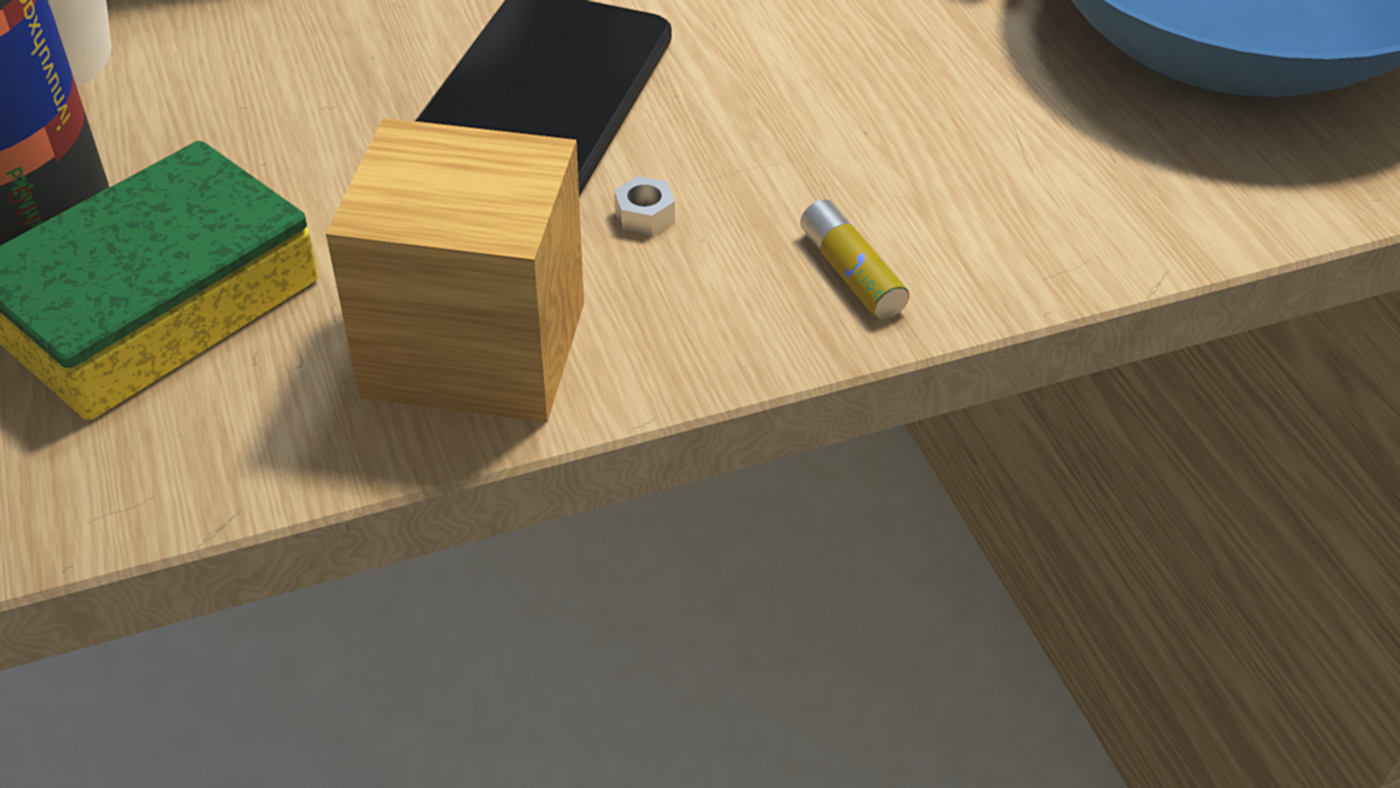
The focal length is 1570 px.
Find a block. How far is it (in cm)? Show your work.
Location: (460, 268)
Edge pixels: (439, 407), (471, 128)
Apparent size = sqrt((471 - 439)^2 + (407 - 128)^2) = 281 px
True size ≈ 8.7 cm
Depth = focal length * true size / apparent size = 1570 * 8.7 / 281 = 48.6 cm
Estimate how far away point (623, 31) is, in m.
0.624
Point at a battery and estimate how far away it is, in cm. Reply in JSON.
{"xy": [854, 259], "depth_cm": 52.6}
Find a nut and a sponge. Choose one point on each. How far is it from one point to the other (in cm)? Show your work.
Nut: at (644, 206), depth ≈ 56.3 cm
Sponge: at (148, 276), depth ≈ 49.0 cm
Offset across the image ≈ 15.5 cm
Depth offset = 56.3 - 49.0 = 7.3 cm
Straight-line distance = sqrt(offset across the image^2 + depth offset^2) = sqrt(15.5^2 + 7.3^2) = 17.1 cm
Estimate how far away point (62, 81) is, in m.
0.507
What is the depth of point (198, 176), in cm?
52.4
